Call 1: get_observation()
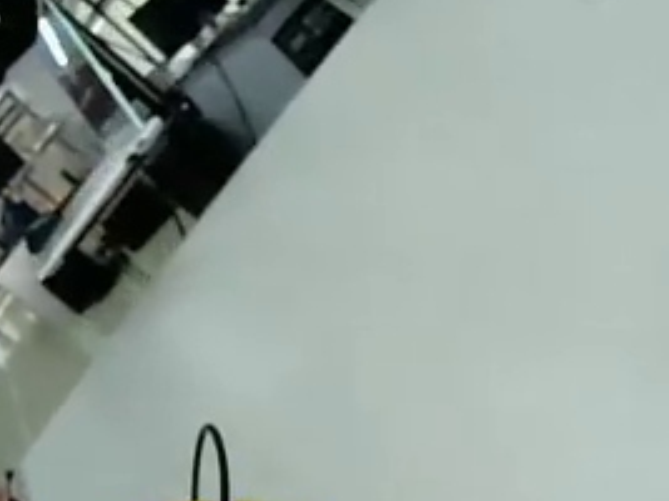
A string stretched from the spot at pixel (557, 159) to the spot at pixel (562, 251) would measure 0.070 meters.
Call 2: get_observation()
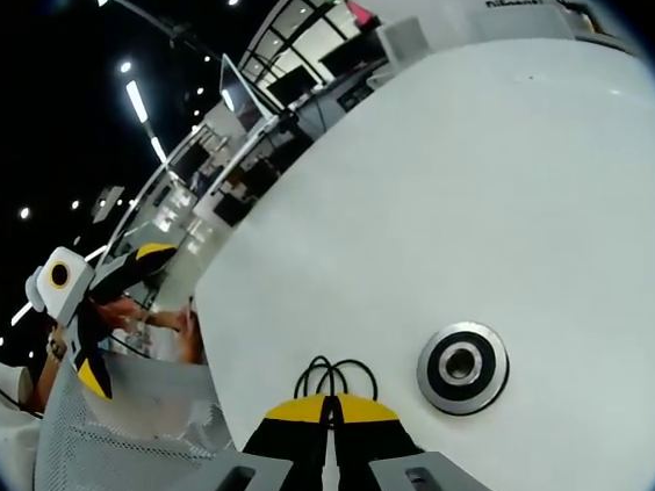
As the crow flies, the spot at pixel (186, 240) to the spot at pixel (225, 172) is 4.553 meters.
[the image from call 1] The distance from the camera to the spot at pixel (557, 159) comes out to 0.282 meters.
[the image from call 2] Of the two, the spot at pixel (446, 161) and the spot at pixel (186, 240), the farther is the spot at pixel (186, 240).
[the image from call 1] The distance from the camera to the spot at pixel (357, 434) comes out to 0.245 meters.
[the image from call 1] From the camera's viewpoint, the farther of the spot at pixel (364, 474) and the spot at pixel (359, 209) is the spot at pixel (359, 209).
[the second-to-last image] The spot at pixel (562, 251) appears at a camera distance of 0.238 meters.
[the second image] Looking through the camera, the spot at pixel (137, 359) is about 0.200 meters away.
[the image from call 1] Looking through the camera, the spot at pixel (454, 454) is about 0.203 meters away.
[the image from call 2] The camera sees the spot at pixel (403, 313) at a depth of 0.142 meters.
